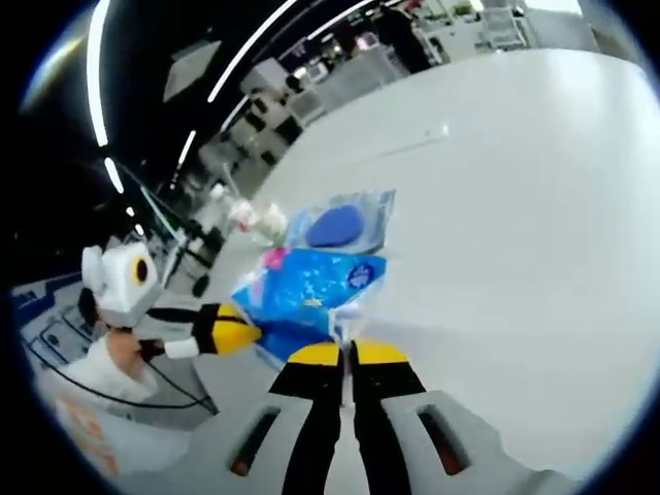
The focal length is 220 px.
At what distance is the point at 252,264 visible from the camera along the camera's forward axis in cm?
47.7

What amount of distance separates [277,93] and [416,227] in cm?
342.2

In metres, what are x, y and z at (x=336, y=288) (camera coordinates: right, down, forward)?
(-0.003, 0.032, 0.147)

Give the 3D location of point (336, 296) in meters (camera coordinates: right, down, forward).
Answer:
(-0.003, 0.037, 0.143)

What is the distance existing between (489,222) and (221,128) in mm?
4664

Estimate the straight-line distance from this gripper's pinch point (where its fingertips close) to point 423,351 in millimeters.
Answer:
88

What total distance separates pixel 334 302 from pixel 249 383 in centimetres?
25.9

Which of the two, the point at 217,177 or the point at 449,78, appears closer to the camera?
the point at 449,78

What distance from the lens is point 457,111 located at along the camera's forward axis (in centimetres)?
34.6

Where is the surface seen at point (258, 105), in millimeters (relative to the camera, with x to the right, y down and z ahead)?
(-1309, -2127, 2774)

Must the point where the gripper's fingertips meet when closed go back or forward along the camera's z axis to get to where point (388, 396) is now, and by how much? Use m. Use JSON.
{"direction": "back", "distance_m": 0.071}

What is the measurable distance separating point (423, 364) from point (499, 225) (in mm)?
160

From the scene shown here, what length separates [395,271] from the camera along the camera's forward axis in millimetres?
241

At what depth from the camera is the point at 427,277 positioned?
0.212 m

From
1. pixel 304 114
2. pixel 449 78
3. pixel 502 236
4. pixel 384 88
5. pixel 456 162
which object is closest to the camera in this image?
pixel 502 236

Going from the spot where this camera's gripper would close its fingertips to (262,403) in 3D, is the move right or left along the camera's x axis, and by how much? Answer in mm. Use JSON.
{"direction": "left", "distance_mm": 35}

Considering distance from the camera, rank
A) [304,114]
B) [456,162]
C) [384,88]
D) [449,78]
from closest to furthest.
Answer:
[456,162], [449,78], [384,88], [304,114]

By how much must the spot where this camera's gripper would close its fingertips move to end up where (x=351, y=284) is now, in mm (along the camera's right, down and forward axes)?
(-5, -26, 18)

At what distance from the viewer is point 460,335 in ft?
0.517

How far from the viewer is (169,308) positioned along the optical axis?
168 millimetres

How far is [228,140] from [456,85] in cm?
441.4

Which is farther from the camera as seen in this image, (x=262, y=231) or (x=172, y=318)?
(x=262, y=231)

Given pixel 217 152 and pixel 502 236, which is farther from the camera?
pixel 217 152

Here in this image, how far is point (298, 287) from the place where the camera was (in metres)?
0.162

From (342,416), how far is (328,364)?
0.154 metres

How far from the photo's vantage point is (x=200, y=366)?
14.67 inches

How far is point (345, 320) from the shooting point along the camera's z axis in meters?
0.110
